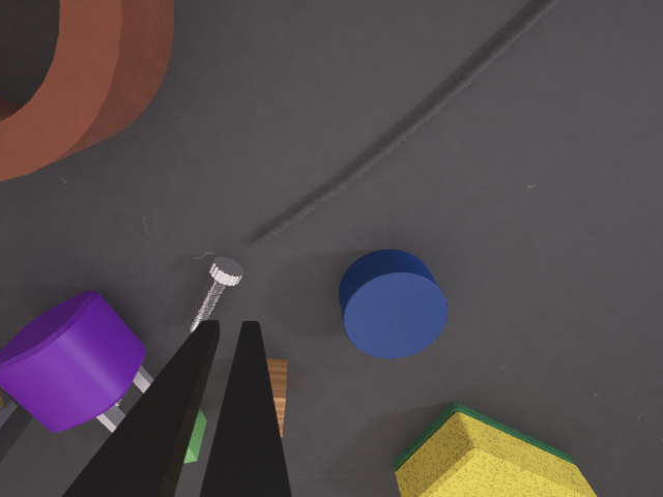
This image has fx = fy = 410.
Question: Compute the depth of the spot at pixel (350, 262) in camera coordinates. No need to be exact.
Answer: 186 millimeters

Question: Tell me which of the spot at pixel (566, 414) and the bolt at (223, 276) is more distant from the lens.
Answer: the spot at pixel (566, 414)

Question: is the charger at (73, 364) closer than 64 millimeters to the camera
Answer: no

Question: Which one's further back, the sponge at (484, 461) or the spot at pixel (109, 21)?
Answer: the sponge at (484, 461)

